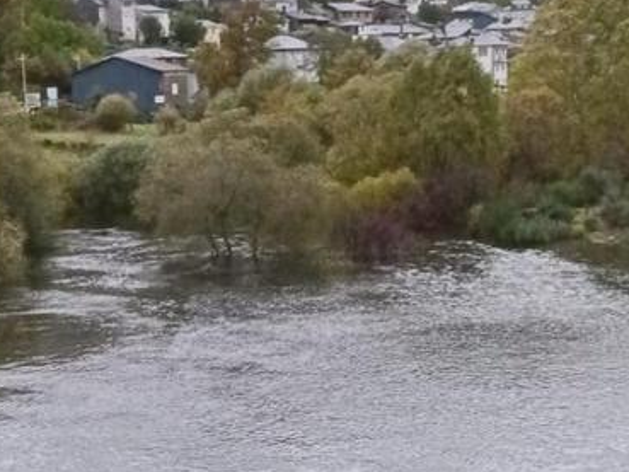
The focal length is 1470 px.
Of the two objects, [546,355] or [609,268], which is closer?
[546,355]

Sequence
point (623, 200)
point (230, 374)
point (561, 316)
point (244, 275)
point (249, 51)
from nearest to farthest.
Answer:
point (230, 374), point (561, 316), point (244, 275), point (623, 200), point (249, 51)

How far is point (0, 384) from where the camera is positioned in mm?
25808

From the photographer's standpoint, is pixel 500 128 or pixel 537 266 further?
pixel 500 128

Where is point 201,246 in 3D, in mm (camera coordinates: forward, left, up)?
(41821, 3201, -295)

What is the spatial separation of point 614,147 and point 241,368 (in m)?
25.4

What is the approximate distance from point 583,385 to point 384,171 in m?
20.9

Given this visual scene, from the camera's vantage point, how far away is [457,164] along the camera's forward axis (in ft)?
152

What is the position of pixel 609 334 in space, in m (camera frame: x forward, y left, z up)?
(29.95, -5.82, -1.94)

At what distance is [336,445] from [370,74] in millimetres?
33751

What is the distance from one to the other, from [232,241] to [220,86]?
26494 mm

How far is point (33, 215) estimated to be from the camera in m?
40.3

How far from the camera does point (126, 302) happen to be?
33644 mm

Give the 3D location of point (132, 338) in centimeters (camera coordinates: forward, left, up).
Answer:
(2967, 369, -207)

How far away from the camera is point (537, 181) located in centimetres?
4819

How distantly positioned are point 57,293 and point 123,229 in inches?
485

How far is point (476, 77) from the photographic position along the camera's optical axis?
46.1 metres

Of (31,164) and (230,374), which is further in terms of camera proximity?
(31,164)

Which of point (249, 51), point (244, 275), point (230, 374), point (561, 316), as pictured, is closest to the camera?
point (230, 374)

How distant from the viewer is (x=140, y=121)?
62.4 m

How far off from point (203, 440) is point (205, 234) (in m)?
18.0

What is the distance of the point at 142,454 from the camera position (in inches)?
839

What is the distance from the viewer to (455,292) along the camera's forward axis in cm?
3499
